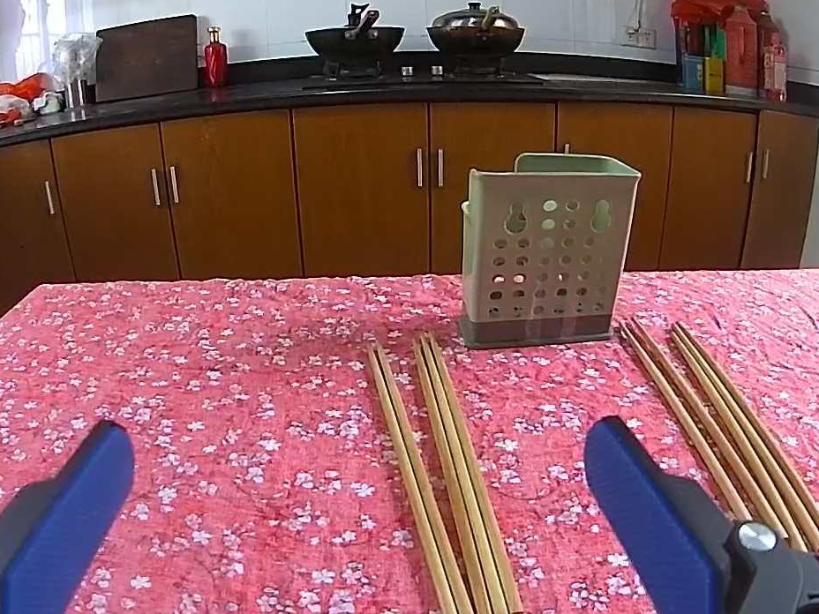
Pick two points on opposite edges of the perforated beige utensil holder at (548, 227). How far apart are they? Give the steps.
True span ≈ 15.9 cm
Edge pixels: (548, 342), (552, 153)
Apparent span = √((552 − 548)² + (342 − 153)²) = 189 px
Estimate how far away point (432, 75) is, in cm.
162.0
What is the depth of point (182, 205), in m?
1.549
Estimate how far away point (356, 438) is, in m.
0.336
